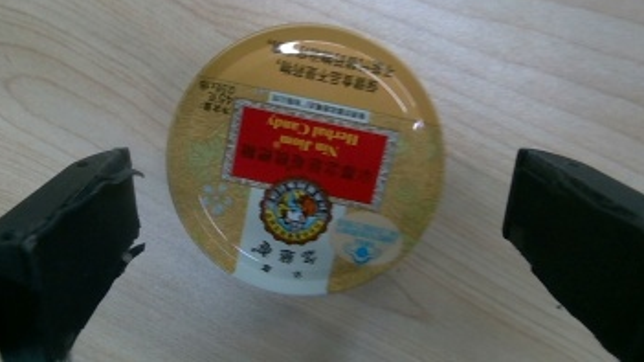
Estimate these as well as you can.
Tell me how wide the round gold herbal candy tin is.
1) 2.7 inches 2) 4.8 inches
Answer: 1)
